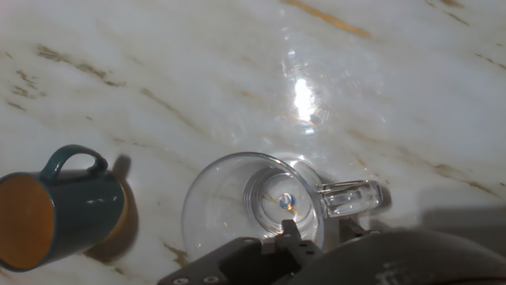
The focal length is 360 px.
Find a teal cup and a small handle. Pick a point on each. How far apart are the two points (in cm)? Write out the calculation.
Teal cup: at (64, 205), depth ≈ 30.0 cm
Small handle: at (352, 197), depth ≈ 31.2 cm
Offset across the image ≈ 24.4 cm
Depth offset = 31.2 - 30.0 = 1.2 cm
Straight-line distance = sqrt(offset across the image^2 + depth offset^2) = sqrt(24.4^2 + 1.2^2) = 24.4 cm
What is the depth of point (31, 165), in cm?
42.8
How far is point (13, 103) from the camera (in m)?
0.436
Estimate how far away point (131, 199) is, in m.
0.391
